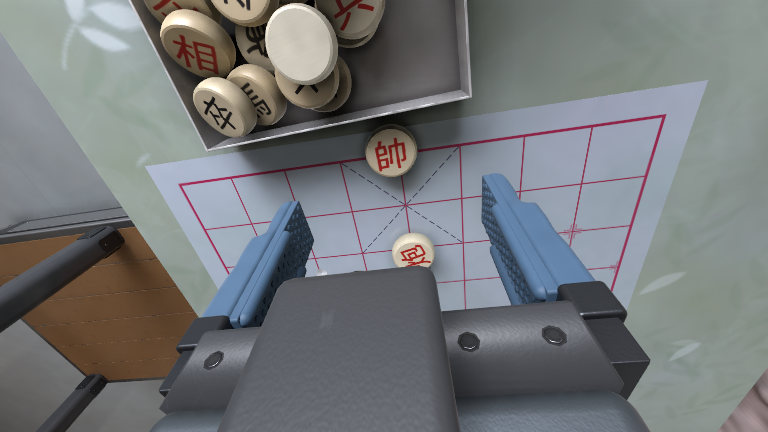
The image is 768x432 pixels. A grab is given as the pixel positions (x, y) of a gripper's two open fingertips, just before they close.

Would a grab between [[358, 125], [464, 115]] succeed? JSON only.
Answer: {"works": false, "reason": "slips"}

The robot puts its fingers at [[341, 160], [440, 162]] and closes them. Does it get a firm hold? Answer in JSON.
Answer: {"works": true}

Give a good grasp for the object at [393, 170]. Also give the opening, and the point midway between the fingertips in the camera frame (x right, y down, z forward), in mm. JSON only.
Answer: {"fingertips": [[353, 145], [428, 150]], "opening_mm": 60, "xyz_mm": [6, -54, 233]}

